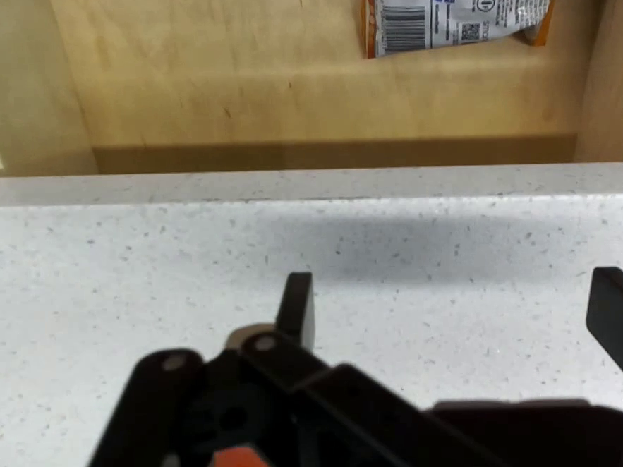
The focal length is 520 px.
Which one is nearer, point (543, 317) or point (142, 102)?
point (543, 317)

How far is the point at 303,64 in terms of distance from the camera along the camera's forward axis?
344mm

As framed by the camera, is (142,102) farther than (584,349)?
Yes

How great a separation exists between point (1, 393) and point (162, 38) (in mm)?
230

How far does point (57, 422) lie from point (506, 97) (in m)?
0.333

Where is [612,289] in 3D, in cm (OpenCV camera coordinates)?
(8.5, 1.6, 14.1)

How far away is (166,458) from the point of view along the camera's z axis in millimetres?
86

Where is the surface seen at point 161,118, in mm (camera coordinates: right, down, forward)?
(-104, -80, 370)

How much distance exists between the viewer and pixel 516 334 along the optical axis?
0.234m

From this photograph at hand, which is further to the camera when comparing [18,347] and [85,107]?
[85,107]

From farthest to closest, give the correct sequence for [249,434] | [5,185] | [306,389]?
[5,185] > [249,434] > [306,389]

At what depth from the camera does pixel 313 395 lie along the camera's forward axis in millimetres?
92

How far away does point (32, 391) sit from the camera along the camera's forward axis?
28.7cm

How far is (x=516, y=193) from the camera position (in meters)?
0.204

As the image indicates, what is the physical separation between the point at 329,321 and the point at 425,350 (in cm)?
4.9

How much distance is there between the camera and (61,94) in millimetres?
346

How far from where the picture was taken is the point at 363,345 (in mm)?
247

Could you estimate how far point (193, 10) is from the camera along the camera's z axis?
33.7 centimetres

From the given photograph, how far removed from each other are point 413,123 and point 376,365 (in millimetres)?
177

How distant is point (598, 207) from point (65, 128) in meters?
0.317

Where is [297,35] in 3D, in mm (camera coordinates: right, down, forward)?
(-9, -127, 336)

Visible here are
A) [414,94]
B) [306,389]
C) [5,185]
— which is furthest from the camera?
[414,94]

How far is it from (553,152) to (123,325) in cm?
29.0
